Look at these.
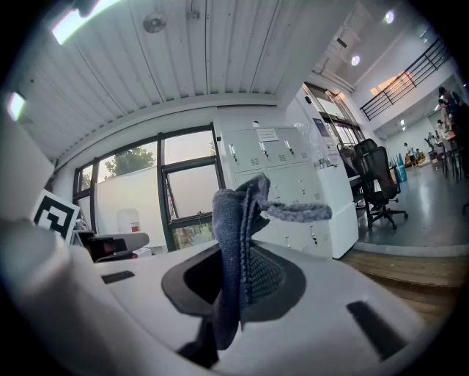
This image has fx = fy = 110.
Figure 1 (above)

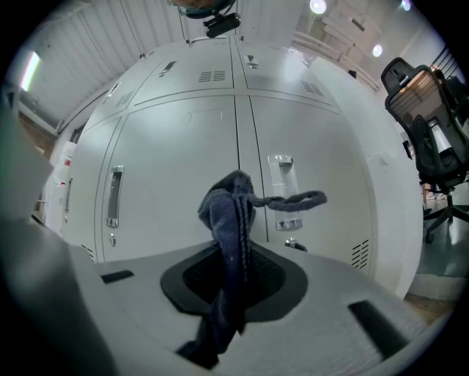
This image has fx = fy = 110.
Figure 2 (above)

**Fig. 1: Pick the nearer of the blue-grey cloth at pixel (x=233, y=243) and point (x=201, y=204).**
the blue-grey cloth at pixel (x=233, y=243)

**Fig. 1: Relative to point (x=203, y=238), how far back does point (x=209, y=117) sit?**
About 0.7 feet.

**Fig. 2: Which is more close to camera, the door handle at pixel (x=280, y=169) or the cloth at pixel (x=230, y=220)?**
The cloth is the nearer one.

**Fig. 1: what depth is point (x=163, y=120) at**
It's 4.7 feet away.

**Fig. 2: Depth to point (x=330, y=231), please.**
It's roughly 0.4 feet from the lens.

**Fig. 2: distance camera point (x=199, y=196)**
Approximately 0.5 feet.

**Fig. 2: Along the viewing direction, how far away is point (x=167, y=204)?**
Estimated at 0.4 feet.

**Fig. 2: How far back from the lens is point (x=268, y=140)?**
About 0.5 feet from the camera.

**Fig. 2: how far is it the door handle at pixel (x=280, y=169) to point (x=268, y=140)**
That's roughly 0.2 feet.

